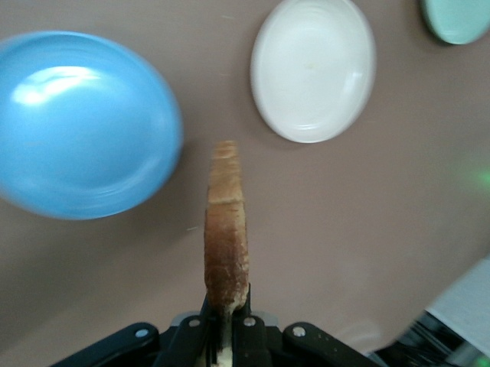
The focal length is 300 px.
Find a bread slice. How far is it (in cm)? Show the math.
Pixel: (225, 227)
Edge pixels: (204, 228), (246, 228)
Size in the image = 246 − 204 = 42 px
Real size ≈ 1.7 cm
Depth = focal length × real size ÷ size in the image = 300 × 1.7 ÷ 42 = 12.1 cm
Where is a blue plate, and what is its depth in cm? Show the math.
Pixel: (90, 126)
Edge pixels: (91, 35), (91, 218)
Size in the image = 218 − 35 = 183 px
Real size ≈ 20.1 cm
Depth = focal length × real size ÷ size in the image = 300 × 20.1 ÷ 183 = 33.0 cm
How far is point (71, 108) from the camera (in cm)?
32.0
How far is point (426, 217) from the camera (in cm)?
69.4
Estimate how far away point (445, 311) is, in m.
1.064
